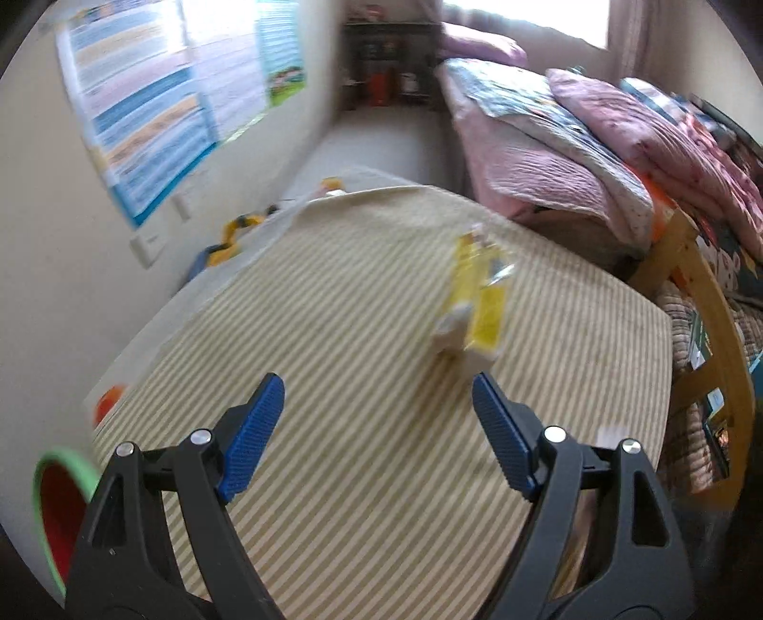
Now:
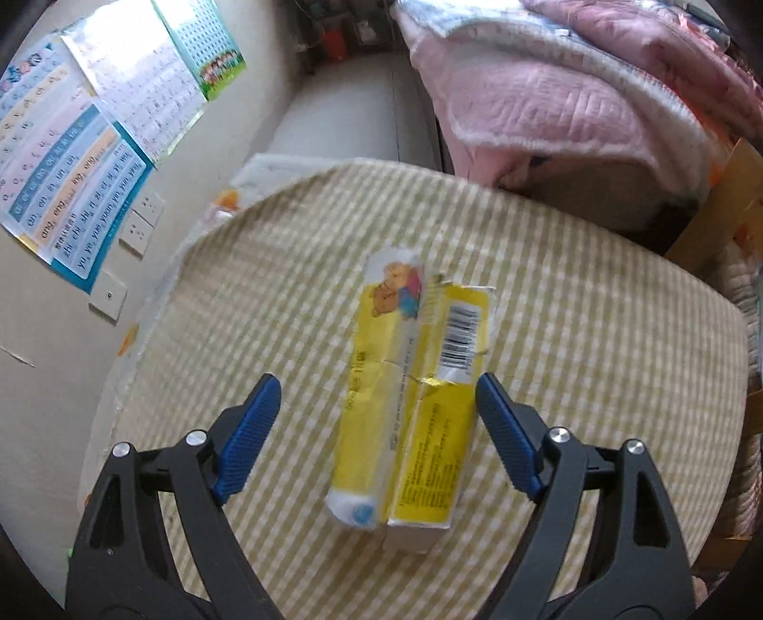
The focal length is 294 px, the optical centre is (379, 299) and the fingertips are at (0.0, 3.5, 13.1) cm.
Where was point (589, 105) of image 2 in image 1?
[573, 183]
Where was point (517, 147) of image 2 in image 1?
[527, 200]
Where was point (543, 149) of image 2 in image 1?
[542, 203]
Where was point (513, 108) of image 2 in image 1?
[529, 176]
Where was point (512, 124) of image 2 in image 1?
[526, 186]
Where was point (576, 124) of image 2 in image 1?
[563, 192]
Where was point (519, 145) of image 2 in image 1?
[528, 198]
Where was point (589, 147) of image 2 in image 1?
[567, 205]
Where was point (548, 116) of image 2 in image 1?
[548, 185]
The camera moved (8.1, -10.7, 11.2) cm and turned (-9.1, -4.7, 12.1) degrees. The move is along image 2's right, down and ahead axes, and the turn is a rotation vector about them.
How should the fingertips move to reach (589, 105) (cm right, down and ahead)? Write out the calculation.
Match in image 1: (573, 183)
Lens distortion: too large to triangulate
Estimated depth: about 15.2 cm
Right of the camera: about 17.0 cm
Down from the camera: about -15.7 cm
Offset = (right, down, depth) - fingertips = (17.0, -15.7, 15.2) - (0.0, 3.5, 13.1) = (17.0, -19.2, 2.1) cm
Between the fingers? no
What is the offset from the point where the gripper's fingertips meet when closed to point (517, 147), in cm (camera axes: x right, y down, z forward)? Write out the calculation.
Match in image 1: (527, 200)
Lens distortion: too large to triangulate
Estimated depth: about 17.9 cm
Right of the camera: about 10.2 cm
Down from the camera: about -11.2 cm
Offset = (right, down, depth) - fingertips = (10.2, -11.2, 17.9) - (0.0, 3.5, 13.1) = (10.2, -14.7, 4.8) cm
Between the fingers? no
